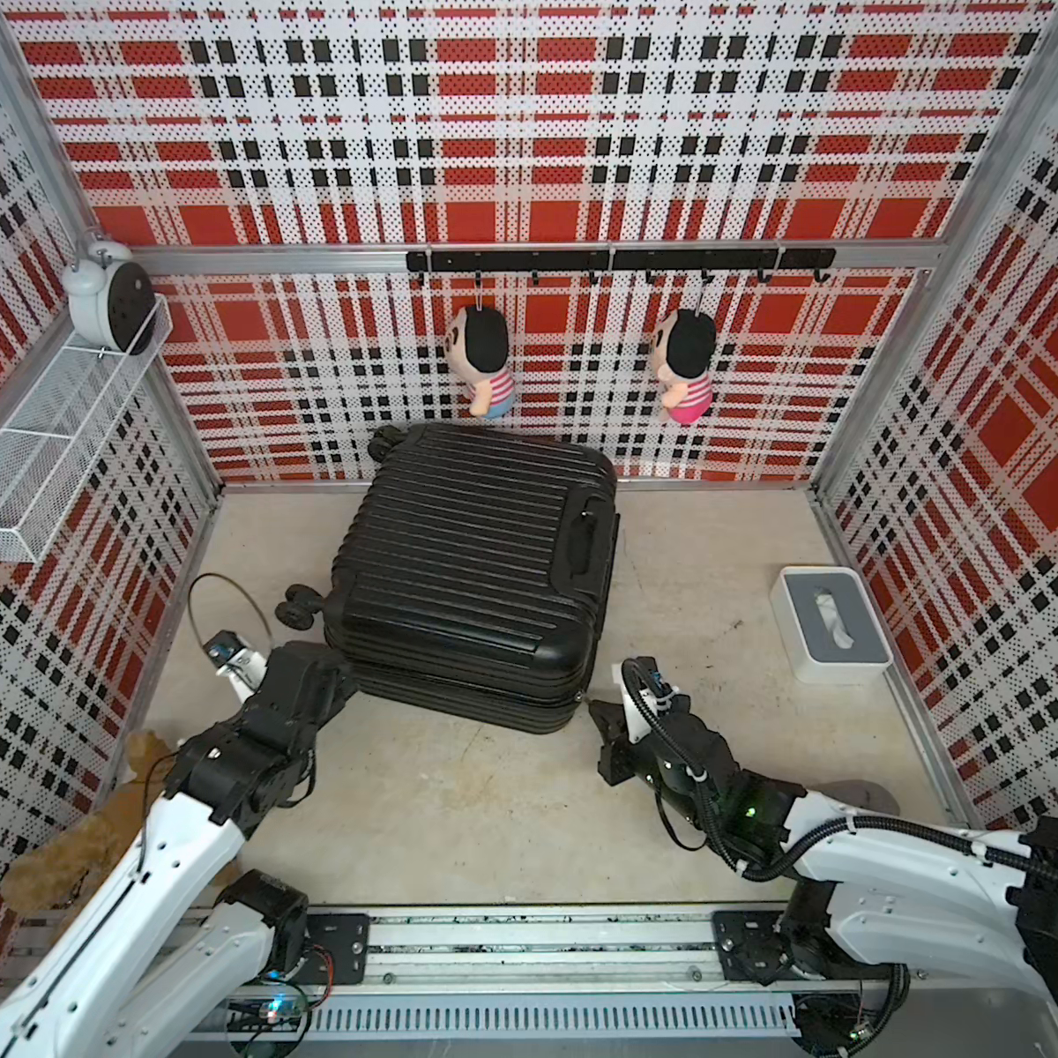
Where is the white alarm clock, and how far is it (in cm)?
(112, 297), 79.4 cm
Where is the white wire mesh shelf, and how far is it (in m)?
(18, 496), 0.705 m
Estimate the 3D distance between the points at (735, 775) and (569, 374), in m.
0.72
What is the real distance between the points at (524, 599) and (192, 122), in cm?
71.9
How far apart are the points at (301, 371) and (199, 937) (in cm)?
82.8
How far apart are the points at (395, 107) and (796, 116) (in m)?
0.49
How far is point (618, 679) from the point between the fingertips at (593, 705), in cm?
9.2
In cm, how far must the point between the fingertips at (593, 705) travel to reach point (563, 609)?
13.1
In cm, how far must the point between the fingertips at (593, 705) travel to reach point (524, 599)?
16.5
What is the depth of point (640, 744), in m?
0.72
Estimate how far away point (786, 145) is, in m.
0.82
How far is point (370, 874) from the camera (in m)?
0.81
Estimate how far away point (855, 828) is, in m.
0.55
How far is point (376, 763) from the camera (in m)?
0.90
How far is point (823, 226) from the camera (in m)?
0.90
